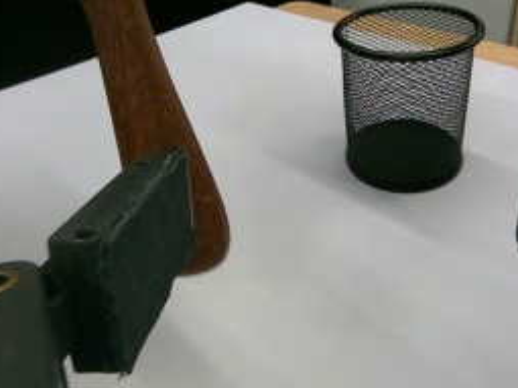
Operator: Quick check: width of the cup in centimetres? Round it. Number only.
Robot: 8
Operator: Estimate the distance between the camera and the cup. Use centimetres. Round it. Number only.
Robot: 25
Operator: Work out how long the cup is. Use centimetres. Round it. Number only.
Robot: 13
